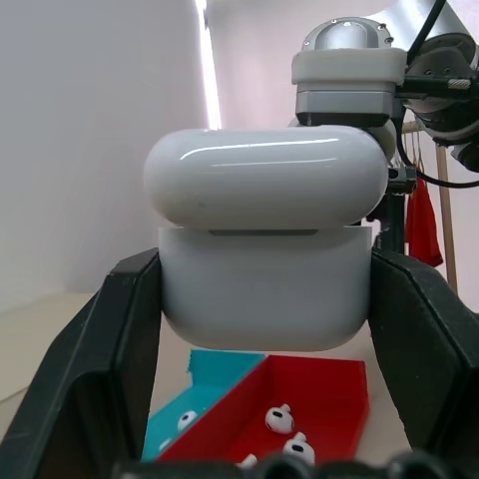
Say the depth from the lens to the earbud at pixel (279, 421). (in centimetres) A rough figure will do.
~26cm.
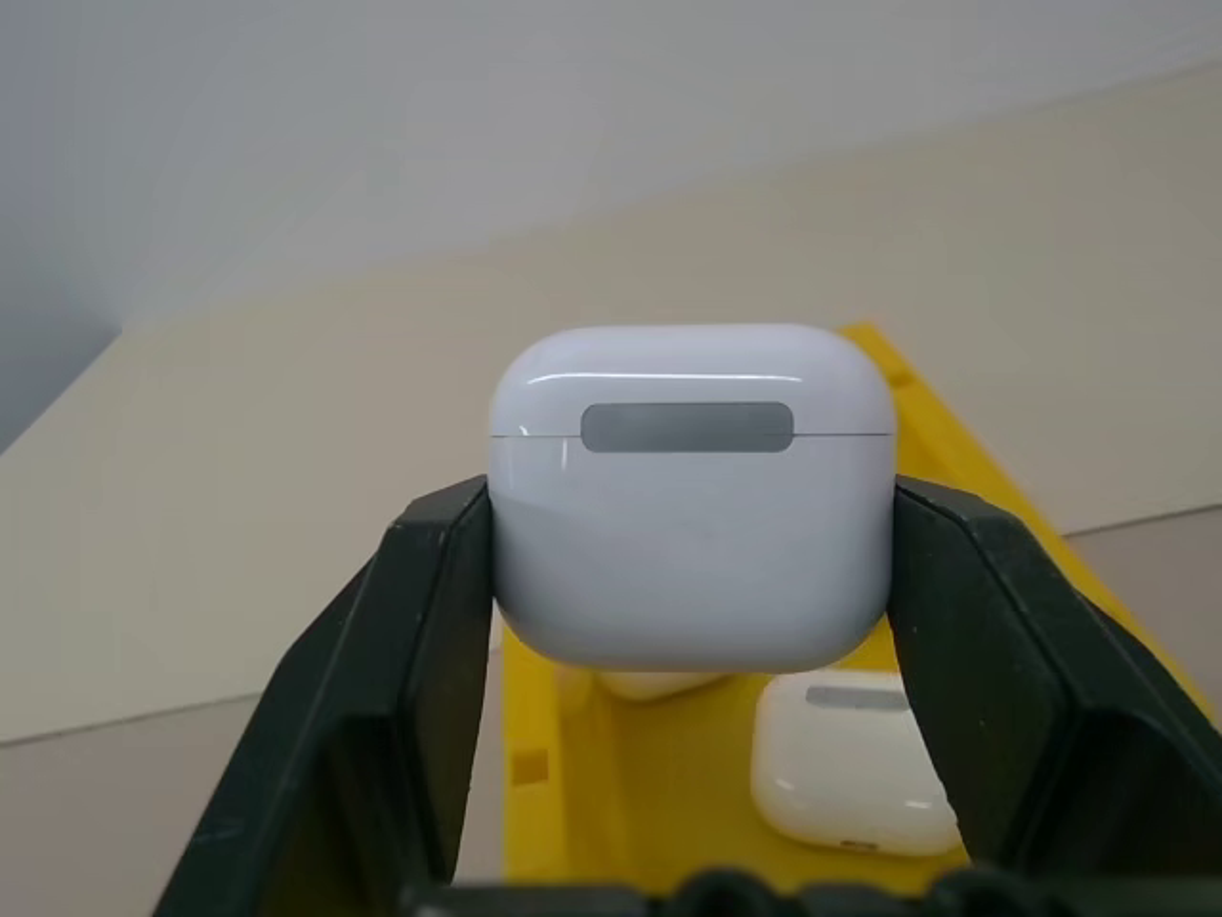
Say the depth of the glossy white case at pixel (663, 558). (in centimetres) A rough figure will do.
~9cm.
